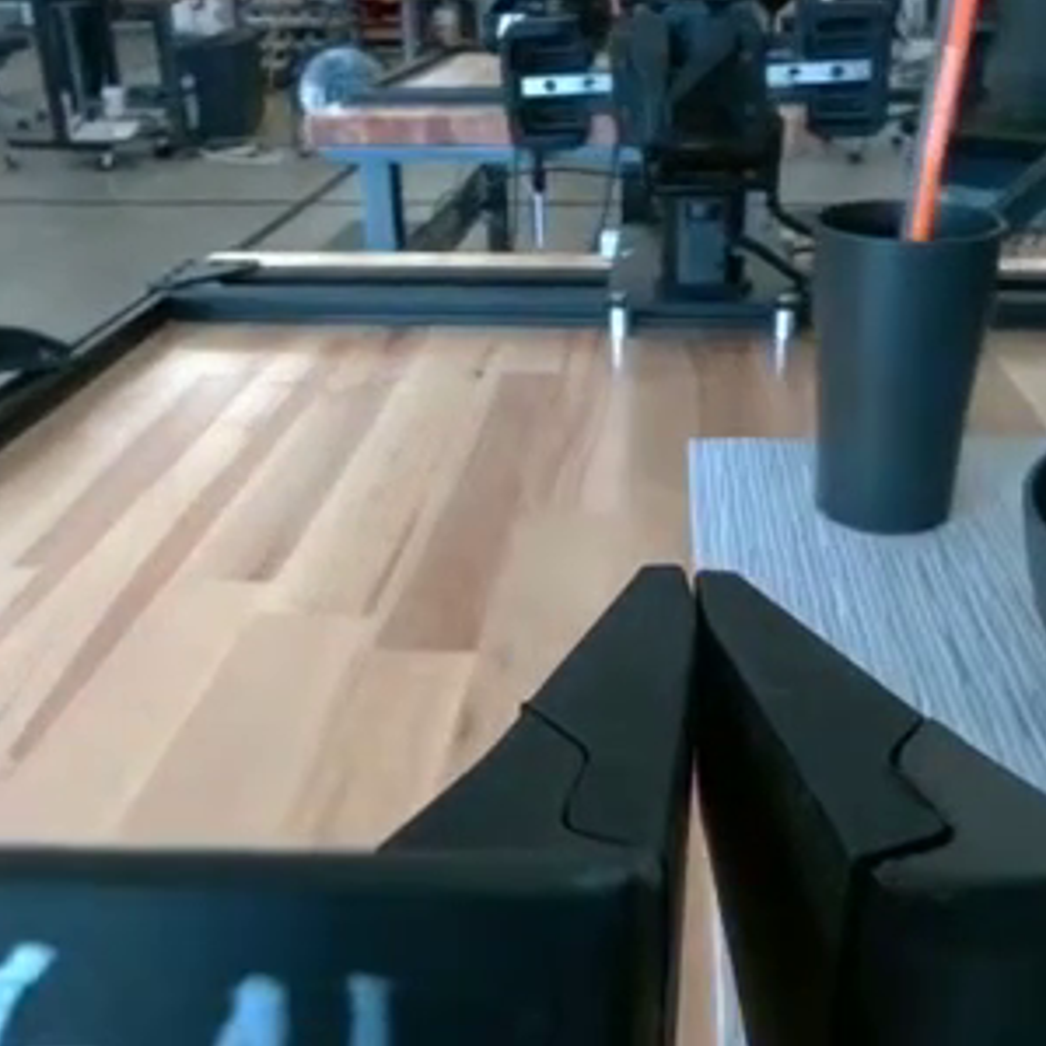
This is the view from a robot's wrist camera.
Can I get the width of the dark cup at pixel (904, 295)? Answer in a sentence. Width-wise, the dark cup at pixel (904, 295) comes in at 6.2cm.
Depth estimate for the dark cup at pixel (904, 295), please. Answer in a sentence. From the viewpoint of this photo, the dark cup at pixel (904, 295) is 44.0cm away.
